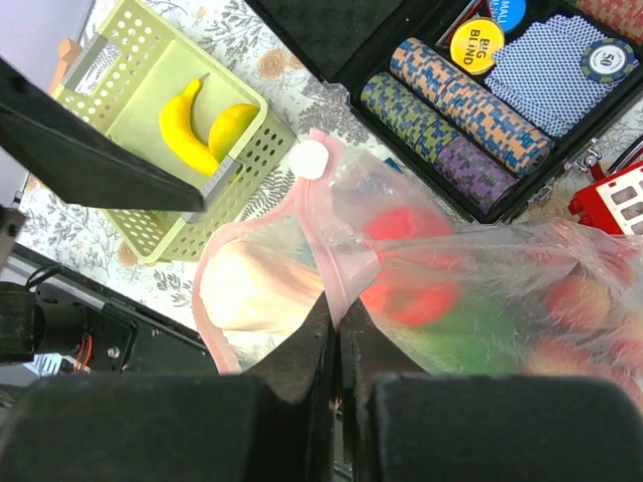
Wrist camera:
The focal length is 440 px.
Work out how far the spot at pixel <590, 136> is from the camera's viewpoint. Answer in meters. Close to 0.343 meters.
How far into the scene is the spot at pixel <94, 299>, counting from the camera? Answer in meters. 0.587 meters, roughly.
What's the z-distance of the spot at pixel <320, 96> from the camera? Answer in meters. Estimated at 0.501 meters.
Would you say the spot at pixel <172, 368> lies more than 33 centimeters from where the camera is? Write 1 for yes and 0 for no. 1
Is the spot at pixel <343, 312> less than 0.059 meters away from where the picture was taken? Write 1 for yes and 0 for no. 0
